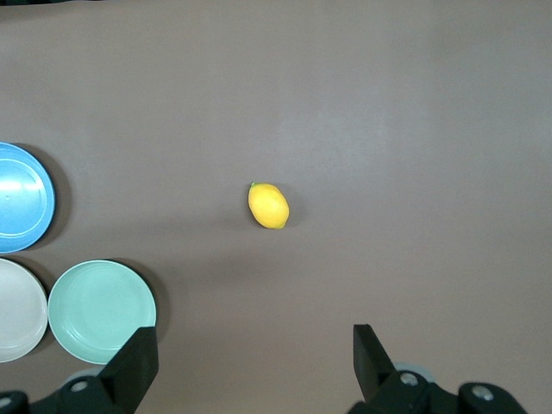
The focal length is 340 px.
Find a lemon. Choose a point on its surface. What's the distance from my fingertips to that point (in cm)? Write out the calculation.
Where the fingertips would meet: pixel (256, 329), depth ~ 16.4 cm
Lemon: pixel (267, 205), depth ~ 55.9 cm
Ahead = object depth - fingertip depth = 55.9 - 16.4 = 39.5 cm
Right of the fingertips ~ -0.6 cm
Down from the fingertips ~ -6.4 cm
Total distance = sqrt(ahead**2 + right**2 + down**2) = sqrt(39.5**2 + (-0.6)**2 + (-6.4)**2) = 40.0 cm
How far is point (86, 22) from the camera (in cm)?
57.6
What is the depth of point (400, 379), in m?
0.105
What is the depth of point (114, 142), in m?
0.598
